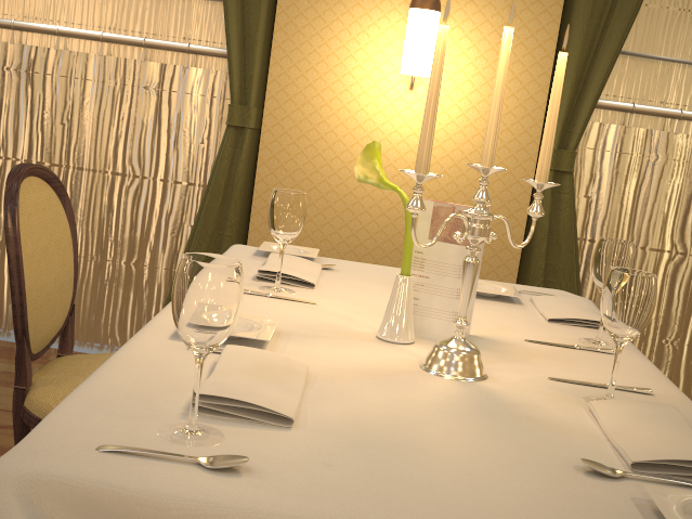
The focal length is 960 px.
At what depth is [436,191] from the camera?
379cm

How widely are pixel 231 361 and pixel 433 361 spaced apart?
384 millimetres

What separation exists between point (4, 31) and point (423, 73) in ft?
5.98

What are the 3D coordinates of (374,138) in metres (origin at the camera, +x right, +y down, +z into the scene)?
(0.11, -0.48, 3.76)

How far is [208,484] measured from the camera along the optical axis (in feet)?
3.50

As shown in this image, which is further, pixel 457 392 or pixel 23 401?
pixel 23 401

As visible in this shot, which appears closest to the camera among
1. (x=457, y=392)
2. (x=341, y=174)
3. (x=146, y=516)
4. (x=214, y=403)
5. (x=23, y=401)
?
(x=146, y=516)

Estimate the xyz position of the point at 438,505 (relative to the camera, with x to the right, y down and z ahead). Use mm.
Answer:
(105, 281, 1106)

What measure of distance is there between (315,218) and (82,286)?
3.52 ft

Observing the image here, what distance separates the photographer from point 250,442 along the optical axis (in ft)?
3.99

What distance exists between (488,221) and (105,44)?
2.76m

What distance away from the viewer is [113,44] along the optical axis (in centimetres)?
397

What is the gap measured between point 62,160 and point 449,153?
5.32 feet

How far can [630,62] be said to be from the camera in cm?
391

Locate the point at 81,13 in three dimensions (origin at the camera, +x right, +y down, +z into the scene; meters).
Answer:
(-1.10, -1.02, 3.95)

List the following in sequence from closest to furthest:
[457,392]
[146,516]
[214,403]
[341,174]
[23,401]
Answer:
[146,516] < [214,403] < [457,392] < [23,401] < [341,174]

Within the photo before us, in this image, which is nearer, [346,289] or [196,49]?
[346,289]

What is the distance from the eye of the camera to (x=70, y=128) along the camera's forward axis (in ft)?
13.1

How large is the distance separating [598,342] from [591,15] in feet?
6.49

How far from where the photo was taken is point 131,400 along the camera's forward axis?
1308 mm

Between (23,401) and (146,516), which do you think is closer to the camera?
(146,516)

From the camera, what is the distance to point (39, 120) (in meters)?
3.98

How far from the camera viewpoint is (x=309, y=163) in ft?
12.4
